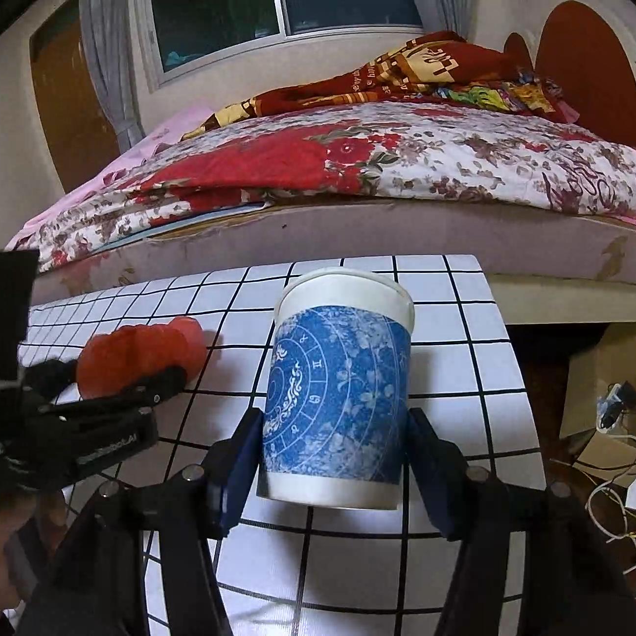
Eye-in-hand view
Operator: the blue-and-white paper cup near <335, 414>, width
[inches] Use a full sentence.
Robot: The width of the blue-and-white paper cup near <335, 414> is 2.0 in.
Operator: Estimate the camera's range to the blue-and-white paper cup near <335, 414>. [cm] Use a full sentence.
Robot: Measured from the camera, the blue-and-white paper cup near <335, 414> is 9.2 cm away.
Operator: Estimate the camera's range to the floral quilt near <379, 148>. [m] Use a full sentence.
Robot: The estimated depth of the floral quilt near <379, 148> from the camera is 0.271 m.
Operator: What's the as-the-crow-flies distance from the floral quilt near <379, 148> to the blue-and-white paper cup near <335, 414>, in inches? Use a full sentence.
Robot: distance from the floral quilt near <379, 148> to the blue-and-white paper cup near <335, 414> is roughly 11.4 in
